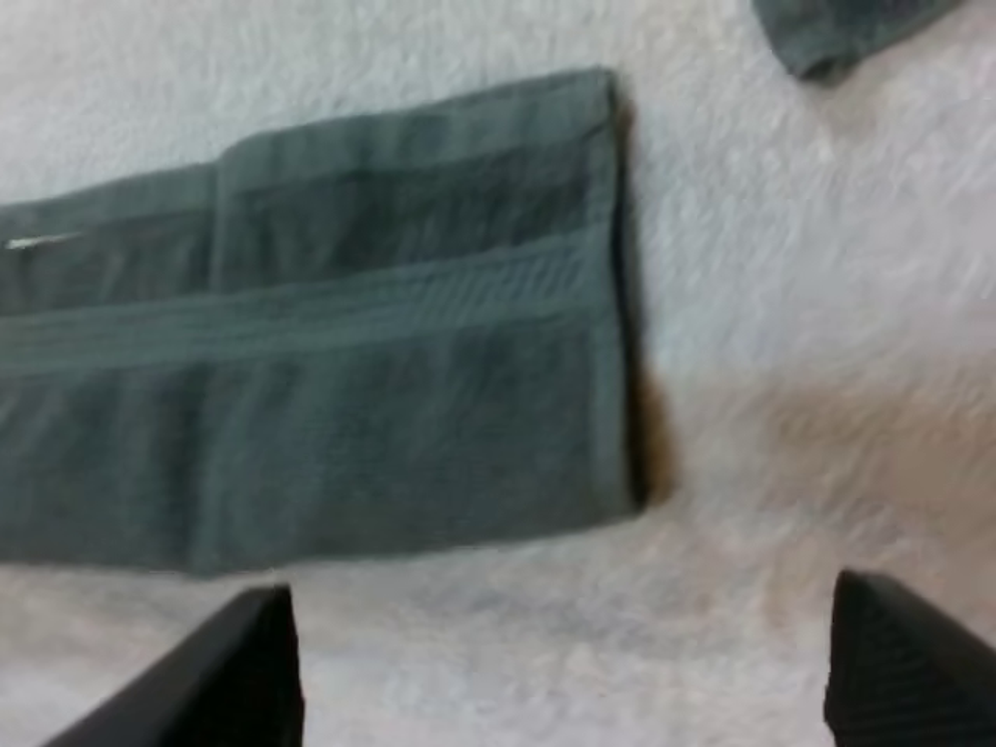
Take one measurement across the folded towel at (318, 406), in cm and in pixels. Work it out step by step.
Physical size ≈ 14.6 cm
Opposite edges: (287, 131), (335, 556)
Size in pixels = sqrt((335 - 287)^2 + (556 - 131)^2) = 428 px
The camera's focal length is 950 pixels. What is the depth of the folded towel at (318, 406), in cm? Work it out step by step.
Distance = focal length * physical size / size in pixels = 950 * 14.6 / 428 = 32.4 cm
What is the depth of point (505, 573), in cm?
28.8
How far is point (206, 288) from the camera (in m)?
0.339
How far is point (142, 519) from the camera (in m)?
0.342
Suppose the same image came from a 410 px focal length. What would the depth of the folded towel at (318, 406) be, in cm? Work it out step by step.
Distance = focal length * physical size / size in pixels = 410 * 14.6 / 428 = 14.0 cm
